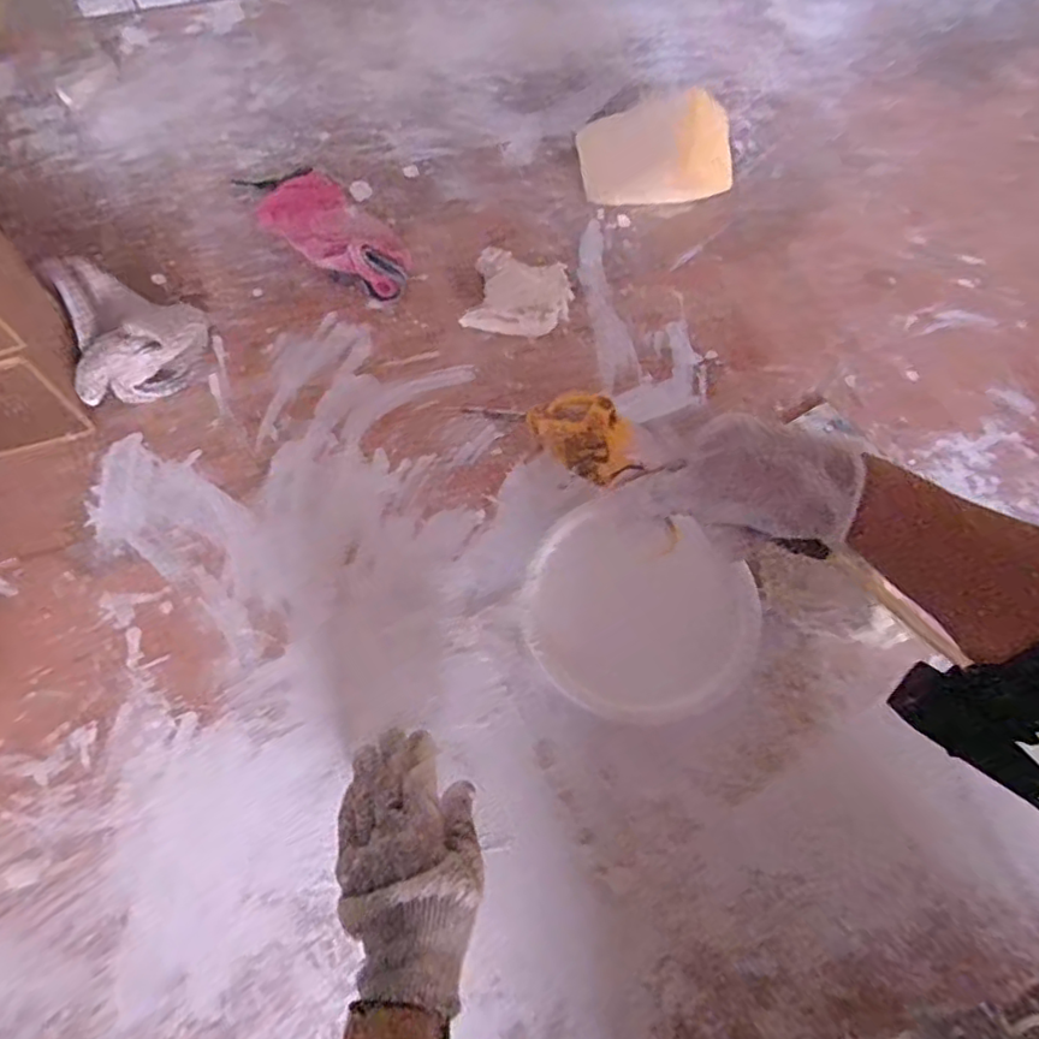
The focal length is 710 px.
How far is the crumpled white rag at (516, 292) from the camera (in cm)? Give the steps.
Opposite edges: (476, 270), (574, 294)
Physical span: about 10.0 cm
Span in pixels = sqrt((574 - 476)^2 + (294 - 270)^2) = 101 px
Depth = focal length * physical span / span in pixels = 710 * 10.0 / 101 = 70.3 cm
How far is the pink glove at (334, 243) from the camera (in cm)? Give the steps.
Opposite edges: (269, 182), (407, 281)
Physical span: about 17.2 cm
Span in pixels = sqrt((407 - 269)^2 + (281 - 182)^2) = 170 px
Depth = focal length * physical span / span in pixels = 710 * 17.2 / 170 = 71.8 cm
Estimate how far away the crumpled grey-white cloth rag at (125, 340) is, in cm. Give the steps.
Opposite edges: (40, 266), (190, 383)
Physical span: about 17.8 cm
Span in pixels = sqrt((190 - 40)^2 + (383 - 266)^2) = 190 px
Depth = focal length * physical span / span in pixels = 710 * 17.8 / 190 = 66.5 cm
